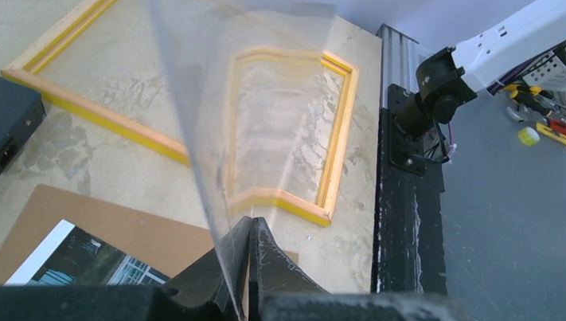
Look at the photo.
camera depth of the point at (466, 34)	78.8 cm
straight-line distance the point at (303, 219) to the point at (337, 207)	6.0 cm
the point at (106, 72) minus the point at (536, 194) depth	-24.2 cm
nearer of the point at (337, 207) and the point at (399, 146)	the point at (337, 207)
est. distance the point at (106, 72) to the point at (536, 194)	80.3 cm
